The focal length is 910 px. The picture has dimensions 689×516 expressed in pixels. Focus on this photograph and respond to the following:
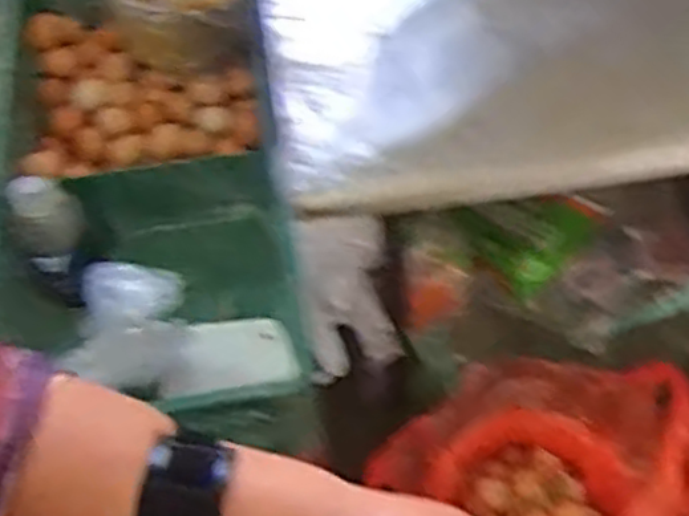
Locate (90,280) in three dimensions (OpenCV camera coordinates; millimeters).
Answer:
(-281, 22, 1042)

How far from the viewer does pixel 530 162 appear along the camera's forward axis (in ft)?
2.591

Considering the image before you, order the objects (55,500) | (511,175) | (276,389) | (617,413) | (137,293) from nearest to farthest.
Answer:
(55,500) → (511,175) → (276,389) → (137,293) → (617,413)

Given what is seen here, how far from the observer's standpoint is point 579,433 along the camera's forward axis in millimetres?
1123

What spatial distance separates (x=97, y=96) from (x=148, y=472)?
870mm

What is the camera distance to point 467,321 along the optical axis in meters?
1.424

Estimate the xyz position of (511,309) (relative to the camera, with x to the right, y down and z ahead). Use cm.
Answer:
(26.8, 8.0, 146.2)

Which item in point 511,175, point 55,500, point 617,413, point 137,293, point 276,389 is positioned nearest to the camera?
point 55,500

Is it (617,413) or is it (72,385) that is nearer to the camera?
(72,385)

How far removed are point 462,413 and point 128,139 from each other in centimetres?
53.2

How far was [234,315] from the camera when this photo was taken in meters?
1.133

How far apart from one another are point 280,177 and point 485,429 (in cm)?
48.2

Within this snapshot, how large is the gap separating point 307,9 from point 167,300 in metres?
0.355

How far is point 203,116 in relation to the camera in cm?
114.8

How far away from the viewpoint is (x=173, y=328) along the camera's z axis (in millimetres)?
1040

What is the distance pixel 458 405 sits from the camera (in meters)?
1.130

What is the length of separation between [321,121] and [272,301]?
370mm

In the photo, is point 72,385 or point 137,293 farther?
point 137,293

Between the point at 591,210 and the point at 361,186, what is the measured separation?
76.8 centimetres

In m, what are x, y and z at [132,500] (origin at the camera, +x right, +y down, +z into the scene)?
(-0.086, 0.097, 0.393)

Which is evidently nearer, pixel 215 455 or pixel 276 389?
pixel 215 455

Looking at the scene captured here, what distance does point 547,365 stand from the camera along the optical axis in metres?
1.144

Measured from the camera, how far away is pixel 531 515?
114.2 cm
